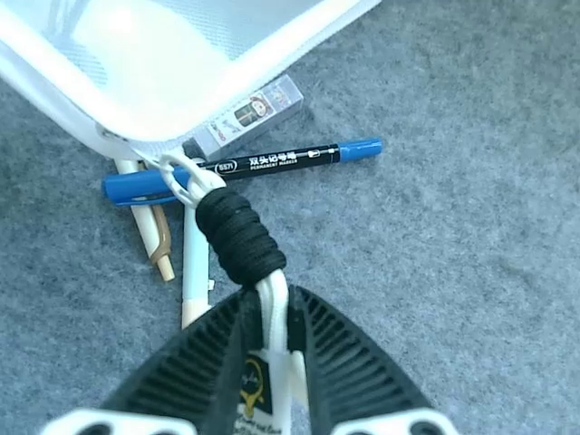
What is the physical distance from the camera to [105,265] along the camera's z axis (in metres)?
0.20

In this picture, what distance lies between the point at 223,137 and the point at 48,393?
0.477ft

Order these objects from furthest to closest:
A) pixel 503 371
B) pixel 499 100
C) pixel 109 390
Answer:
pixel 499 100 > pixel 503 371 > pixel 109 390

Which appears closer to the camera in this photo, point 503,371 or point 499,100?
point 503,371

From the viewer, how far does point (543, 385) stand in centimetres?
22.0

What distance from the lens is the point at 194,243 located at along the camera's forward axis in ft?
0.67

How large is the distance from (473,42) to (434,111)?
2.18 inches

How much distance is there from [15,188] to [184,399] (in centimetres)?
17.4

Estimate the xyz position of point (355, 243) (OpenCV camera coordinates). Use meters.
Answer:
(0.030, 0.014, 0.220)

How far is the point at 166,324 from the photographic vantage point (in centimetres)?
20.0

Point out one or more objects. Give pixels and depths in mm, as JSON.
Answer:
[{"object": "marker", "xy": [272, 161], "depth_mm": 206}, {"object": "beige pen", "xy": [159, 236], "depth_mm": 199}, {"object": "small grey block", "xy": [249, 117], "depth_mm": 209}]

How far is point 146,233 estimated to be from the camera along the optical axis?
19.9cm

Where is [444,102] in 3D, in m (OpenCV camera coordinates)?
(0.085, -0.068, 0.243)

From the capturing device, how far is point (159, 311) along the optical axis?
200mm

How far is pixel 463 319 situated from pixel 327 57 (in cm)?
16.5

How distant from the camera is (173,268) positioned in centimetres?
20.5

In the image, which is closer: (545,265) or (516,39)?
(545,265)

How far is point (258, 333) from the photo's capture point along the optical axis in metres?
0.12
